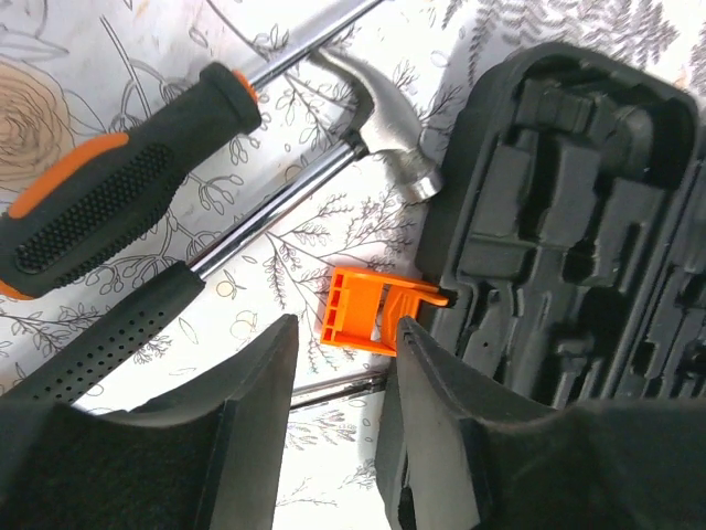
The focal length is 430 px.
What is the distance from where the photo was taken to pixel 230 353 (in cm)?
18.7

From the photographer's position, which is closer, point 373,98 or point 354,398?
point 373,98

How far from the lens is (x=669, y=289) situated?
269 millimetres

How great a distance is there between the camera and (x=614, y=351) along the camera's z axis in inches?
9.89

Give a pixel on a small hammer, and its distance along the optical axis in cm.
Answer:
(381, 126), 16.7 cm

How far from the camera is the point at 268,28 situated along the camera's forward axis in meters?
0.154

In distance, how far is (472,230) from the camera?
18.2 cm

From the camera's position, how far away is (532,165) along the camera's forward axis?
0.664ft

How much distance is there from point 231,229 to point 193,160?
33 mm

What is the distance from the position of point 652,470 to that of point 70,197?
0.461 feet

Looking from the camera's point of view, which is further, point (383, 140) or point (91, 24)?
point (383, 140)

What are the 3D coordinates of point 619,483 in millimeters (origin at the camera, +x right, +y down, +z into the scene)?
(22, 17, 35)

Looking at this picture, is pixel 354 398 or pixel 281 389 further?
pixel 354 398

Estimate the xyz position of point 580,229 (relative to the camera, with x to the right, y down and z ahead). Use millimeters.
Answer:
(113, -21, 214)

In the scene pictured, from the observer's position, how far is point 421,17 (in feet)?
0.578

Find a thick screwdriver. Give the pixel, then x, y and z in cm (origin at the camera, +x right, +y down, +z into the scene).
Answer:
(111,188), at (-7.1, -2.4, 12.3)

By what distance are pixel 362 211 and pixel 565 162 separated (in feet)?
0.316

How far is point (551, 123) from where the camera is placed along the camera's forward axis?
0.692 ft

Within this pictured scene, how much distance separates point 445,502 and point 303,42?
0.156 metres
